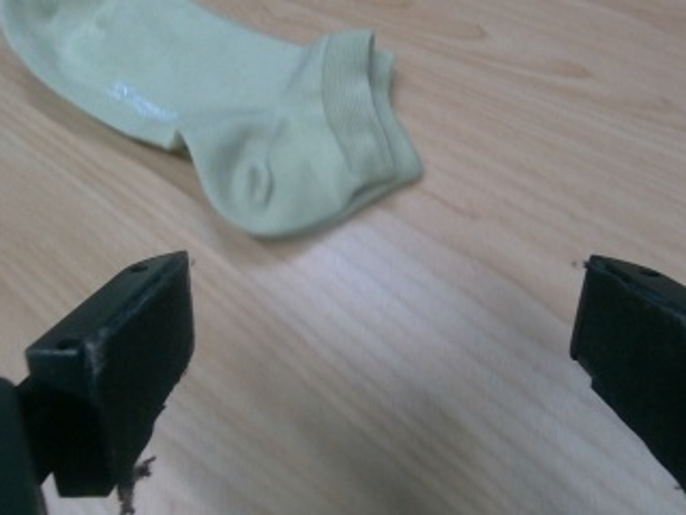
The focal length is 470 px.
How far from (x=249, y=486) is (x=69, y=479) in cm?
6.8

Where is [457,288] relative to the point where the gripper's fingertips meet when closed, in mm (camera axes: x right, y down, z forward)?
(30, 4, 41)

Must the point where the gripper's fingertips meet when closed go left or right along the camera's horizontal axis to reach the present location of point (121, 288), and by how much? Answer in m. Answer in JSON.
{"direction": "left", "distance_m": 0.044}

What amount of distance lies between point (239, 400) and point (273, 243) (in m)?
0.055

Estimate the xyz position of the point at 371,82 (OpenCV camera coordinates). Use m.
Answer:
(0.012, -0.072, 0.190)

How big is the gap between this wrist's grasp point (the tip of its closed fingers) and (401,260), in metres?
0.048

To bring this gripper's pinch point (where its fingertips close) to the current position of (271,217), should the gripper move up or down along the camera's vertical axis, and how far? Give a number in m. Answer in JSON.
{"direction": "up", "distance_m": 0.020}

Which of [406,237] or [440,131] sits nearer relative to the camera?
[406,237]

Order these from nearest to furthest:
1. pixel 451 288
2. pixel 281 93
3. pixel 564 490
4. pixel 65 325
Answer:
1. pixel 65 325
2. pixel 564 490
3. pixel 451 288
4. pixel 281 93

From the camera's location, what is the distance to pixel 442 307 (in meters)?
0.150

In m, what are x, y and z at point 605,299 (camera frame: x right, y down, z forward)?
(0.047, 0.007, 0.084)

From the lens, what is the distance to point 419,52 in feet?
0.704

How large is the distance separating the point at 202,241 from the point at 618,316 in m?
0.130

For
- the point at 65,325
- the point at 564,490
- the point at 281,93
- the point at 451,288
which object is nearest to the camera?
the point at 65,325

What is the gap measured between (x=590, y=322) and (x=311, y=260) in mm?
92

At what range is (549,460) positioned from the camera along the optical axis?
126 millimetres

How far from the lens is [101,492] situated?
0.066 metres

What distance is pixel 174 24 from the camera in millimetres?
211

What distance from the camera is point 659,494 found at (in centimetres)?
12.2

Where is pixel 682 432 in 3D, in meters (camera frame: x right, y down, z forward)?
(0.051, 0.026, 0.070)

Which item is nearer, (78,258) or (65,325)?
(65,325)

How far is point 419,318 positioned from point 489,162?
0.238ft

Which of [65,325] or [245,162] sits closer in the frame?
[65,325]

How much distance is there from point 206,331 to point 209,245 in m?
0.032

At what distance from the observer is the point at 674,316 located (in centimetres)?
7.0

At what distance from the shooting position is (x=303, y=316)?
149 mm

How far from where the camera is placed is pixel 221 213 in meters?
0.154
